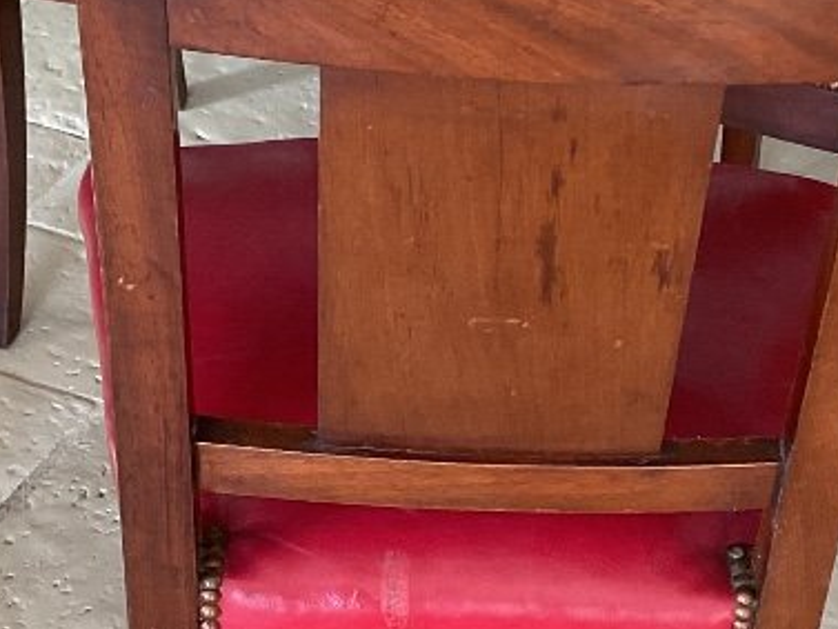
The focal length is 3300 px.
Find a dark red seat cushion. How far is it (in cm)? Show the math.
Pixel: (479, 552)
Edges: (98, 338), (776, 430)
Size in pixels = sqrt((776 - 98)**2 + (430 - 338)**2) = 684 px
Physical size ~ 42.3 cm
Distance from the camera = focal length * physical size / size in pixels = 3300 * 42.3 / 684 = 204.1 cm
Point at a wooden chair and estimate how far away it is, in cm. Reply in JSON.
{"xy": [499, 263], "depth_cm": 183.1}
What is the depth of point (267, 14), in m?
1.728
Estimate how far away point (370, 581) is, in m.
2.012
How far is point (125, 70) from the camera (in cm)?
176.0
